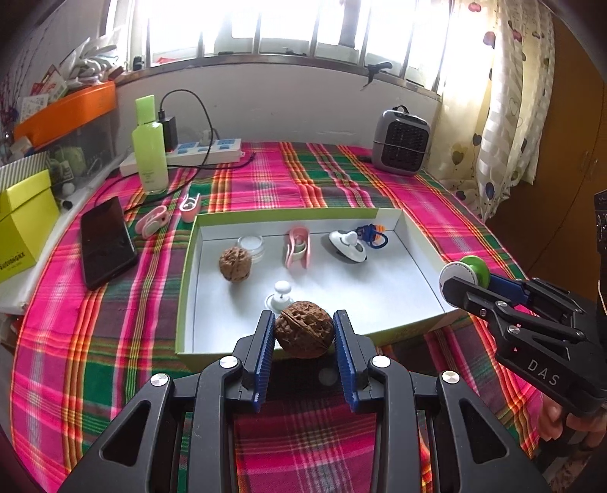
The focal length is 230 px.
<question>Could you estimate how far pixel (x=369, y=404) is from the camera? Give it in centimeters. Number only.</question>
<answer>6.3</answer>
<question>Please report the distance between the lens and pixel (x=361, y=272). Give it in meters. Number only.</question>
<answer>0.233</answer>
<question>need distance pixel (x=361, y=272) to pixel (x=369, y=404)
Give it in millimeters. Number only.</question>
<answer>177</answer>
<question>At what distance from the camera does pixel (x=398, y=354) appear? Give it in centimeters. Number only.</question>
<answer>17.4</answer>
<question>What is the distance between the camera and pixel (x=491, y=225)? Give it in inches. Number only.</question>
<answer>31.7</answer>
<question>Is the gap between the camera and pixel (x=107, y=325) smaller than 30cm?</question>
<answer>yes</answer>
